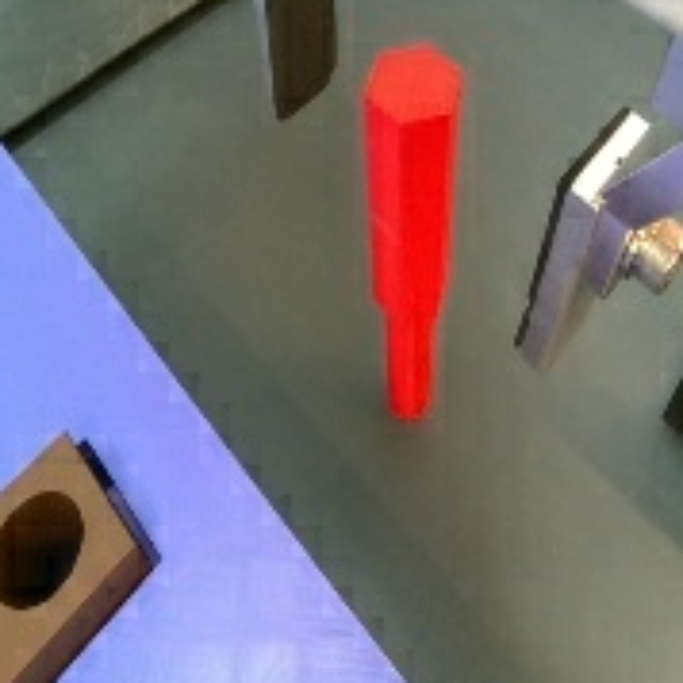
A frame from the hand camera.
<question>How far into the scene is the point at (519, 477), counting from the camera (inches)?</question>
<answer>7.7 in.</answer>
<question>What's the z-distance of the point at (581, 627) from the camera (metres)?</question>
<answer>0.173 m.</answer>
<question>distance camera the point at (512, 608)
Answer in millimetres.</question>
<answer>177 mm.</answer>
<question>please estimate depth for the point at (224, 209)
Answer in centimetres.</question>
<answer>25.9 cm.</answer>
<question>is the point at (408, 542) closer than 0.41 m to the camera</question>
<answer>Yes.</answer>
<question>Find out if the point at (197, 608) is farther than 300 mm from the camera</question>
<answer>No.</answer>
